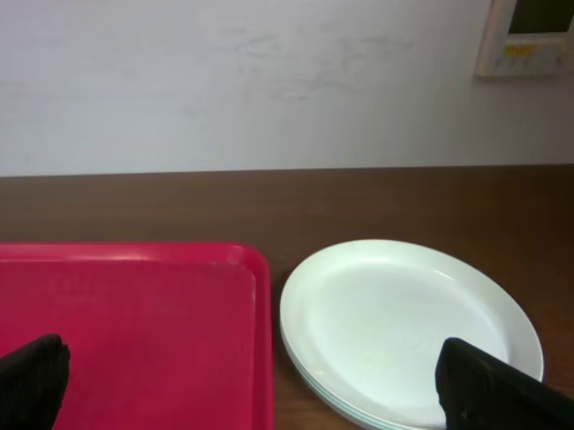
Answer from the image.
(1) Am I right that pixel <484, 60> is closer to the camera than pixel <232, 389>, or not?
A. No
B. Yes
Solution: A
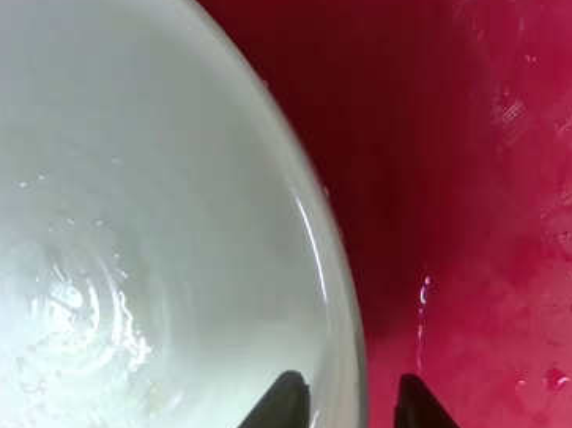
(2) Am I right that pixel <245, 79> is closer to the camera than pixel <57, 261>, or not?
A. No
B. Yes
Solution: B
